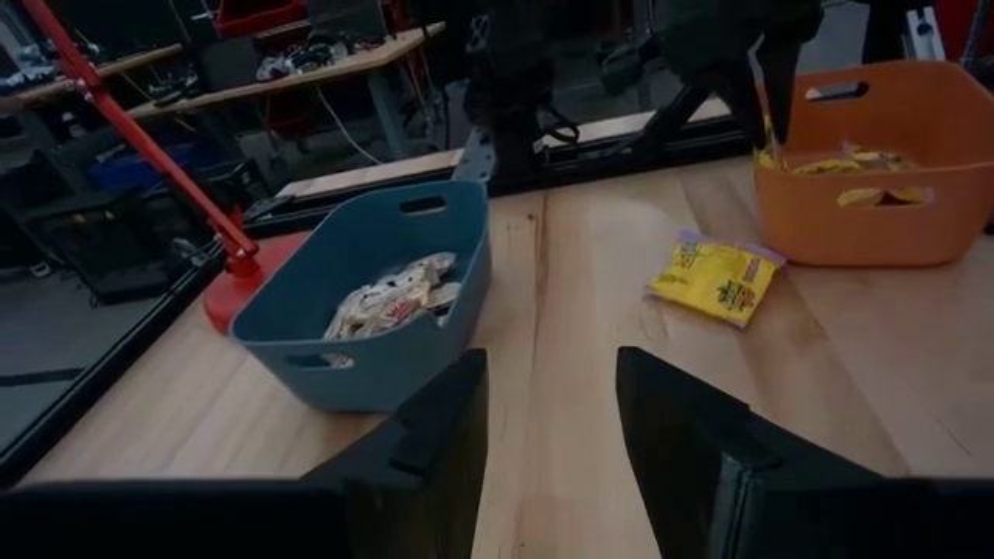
<question>gripper aperture needed for the yellow candy packet located at (716, 278)? Use inches. No need to be exact. Leave out the unit.</question>
<answer>3</answer>
<question>Give me the depth of the yellow candy packet located at (716, 278). Use inches. No need to be exact. Leave out the unit.</question>
<answer>14</answer>
<question>Give me the range from the camera to the orange bin. Use inches. No need to be exact. Leave out the unit.</question>
<answer>16</answer>
